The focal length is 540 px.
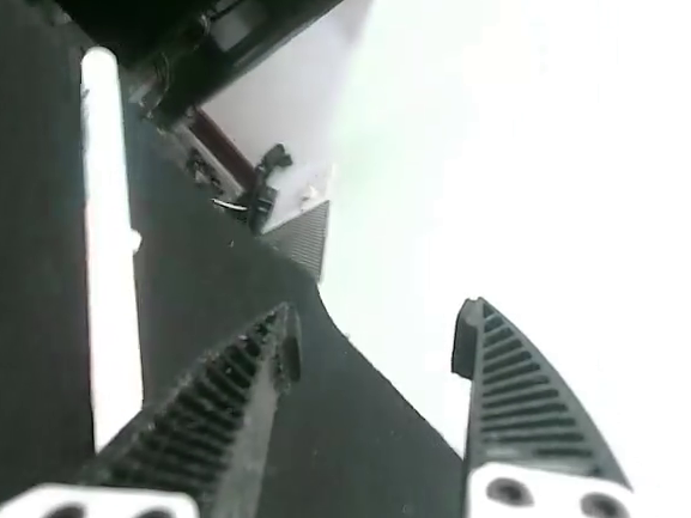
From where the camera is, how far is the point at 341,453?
21.4 cm

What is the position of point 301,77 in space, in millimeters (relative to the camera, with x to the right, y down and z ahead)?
(-112, -461, 1369)

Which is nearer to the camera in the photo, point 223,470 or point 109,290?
point 223,470

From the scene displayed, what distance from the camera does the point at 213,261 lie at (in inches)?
7.78

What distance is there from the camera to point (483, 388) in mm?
100

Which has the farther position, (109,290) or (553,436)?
(109,290)

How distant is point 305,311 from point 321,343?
0.015 meters

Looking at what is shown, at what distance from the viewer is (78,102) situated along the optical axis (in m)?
0.176

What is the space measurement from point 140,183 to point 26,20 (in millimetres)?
61

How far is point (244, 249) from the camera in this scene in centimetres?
21.5

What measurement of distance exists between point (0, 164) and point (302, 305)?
0.404ft

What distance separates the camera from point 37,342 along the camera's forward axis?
13.3cm

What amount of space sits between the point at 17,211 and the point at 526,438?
0.134 m

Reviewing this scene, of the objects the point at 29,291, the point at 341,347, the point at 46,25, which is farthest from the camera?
the point at 341,347

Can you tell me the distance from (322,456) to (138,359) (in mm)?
85

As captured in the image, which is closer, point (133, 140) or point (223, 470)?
point (223, 470)

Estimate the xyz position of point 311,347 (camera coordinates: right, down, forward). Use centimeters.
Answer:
(-1.4, 3.7, 22.7)

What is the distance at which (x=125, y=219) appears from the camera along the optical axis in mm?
169

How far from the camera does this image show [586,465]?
83 mm

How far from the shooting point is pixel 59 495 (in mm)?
75

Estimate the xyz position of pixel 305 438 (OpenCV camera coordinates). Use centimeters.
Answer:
(-1.4, 6.6, 20.1)

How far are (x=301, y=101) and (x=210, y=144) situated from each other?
310 mm

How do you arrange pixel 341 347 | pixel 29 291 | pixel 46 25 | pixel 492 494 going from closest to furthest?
1. pixel 492 494
2. pixel 29 291
3. pixel 46 25
4. pixel 341 347
